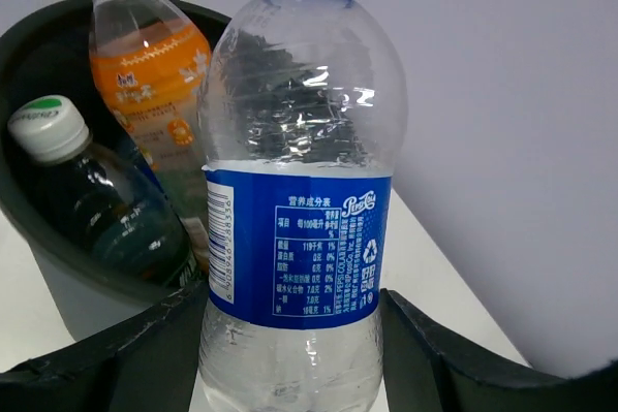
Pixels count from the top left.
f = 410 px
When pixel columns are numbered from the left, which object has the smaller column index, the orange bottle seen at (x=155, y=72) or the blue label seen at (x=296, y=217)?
The orange bottle
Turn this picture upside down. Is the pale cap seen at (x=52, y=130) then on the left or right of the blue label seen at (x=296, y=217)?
Right
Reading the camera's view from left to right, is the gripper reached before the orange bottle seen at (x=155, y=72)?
No
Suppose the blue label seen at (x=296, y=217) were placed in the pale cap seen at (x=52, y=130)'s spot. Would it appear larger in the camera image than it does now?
No
